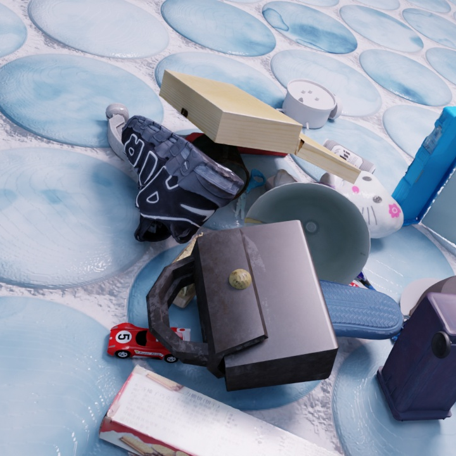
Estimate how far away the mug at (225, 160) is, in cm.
89.7
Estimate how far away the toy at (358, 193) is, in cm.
94.0
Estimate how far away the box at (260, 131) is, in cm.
90.1
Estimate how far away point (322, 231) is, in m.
0.783
